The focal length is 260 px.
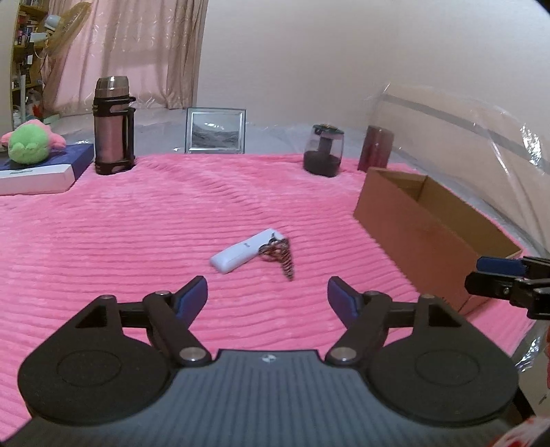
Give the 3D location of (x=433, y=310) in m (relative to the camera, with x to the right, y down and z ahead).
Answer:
(0.062, 0.035, 0.077)

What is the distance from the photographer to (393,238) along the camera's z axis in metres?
0.45

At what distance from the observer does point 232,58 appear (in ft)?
3.96

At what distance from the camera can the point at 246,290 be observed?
0.35 meters

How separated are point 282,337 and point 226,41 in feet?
4.66

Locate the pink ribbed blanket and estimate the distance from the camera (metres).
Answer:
[138, 241], 0.412 metres

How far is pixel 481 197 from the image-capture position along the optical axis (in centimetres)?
93.6

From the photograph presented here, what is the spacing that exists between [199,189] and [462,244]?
0.55 meters

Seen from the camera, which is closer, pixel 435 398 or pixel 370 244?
pixel 435 398

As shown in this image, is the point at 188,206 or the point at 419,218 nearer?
the point at 419,218

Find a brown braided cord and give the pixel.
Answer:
(284, 260)

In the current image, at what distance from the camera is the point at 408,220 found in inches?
15.88

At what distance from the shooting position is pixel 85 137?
993mm

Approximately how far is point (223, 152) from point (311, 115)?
2.933 ft

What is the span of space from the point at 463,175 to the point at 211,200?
124.2 centimetres

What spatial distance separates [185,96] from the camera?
1.77m

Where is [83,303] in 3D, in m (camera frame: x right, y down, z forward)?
(-0.255, 0.118, 0.272)

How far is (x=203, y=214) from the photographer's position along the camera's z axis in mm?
513

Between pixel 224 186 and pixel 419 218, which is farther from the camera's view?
pixel 224 186
